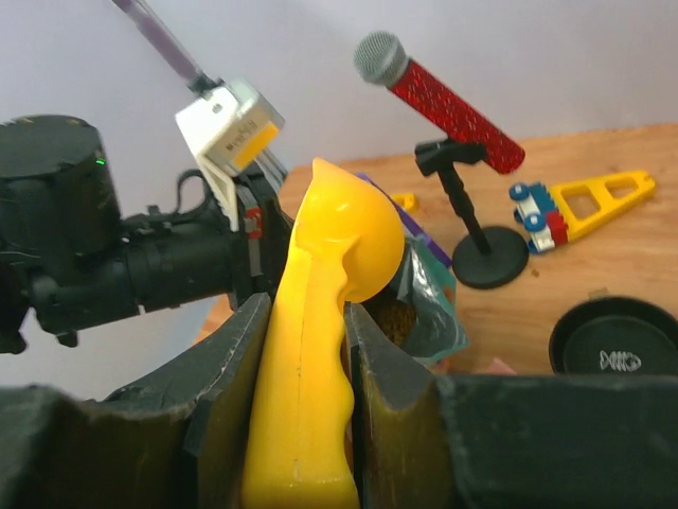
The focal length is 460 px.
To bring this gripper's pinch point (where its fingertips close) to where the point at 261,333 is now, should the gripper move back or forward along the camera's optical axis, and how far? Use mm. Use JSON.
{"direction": "back", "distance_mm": 31}

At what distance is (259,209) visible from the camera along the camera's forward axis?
0.251m

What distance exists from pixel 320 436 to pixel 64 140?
0.196 meters

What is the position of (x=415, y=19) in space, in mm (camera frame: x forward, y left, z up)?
(685, -116, 355)

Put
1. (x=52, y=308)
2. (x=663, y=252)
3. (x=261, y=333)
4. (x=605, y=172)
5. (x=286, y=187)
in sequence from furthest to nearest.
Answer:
(x=286, y=187)
(x=605, y=172)
(x=663, y=252)
(x=52, y=308)
(x=261, y=333)

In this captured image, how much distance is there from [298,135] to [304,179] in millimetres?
106

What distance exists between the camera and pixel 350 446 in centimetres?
8.9

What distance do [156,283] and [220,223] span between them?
0.051m

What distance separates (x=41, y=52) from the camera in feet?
2.453

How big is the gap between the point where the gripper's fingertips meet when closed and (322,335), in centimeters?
3.7

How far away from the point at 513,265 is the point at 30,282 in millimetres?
571

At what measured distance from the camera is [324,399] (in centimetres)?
9.4

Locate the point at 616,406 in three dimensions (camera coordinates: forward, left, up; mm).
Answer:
(33, -20, -11)

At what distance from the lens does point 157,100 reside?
0.914 metres

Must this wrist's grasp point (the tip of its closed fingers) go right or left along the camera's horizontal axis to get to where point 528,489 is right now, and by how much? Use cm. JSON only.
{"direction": "right", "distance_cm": 2.3}

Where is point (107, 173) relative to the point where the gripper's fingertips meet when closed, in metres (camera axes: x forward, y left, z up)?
(0.073, 0.105, 0.058)

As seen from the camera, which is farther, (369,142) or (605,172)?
(369,142)

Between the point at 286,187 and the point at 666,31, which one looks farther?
the point at 286,187

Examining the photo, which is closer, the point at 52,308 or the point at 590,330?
the point at 52,308

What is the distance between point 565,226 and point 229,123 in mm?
519

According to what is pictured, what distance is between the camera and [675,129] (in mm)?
646

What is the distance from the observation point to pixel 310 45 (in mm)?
802

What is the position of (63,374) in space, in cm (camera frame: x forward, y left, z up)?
(79.9, 49.7, -21.6)

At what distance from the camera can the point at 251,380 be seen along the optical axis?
0.339ft

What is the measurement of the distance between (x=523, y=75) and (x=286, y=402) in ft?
2.404

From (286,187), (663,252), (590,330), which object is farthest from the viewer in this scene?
(286,187)

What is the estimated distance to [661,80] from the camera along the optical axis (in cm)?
61.9
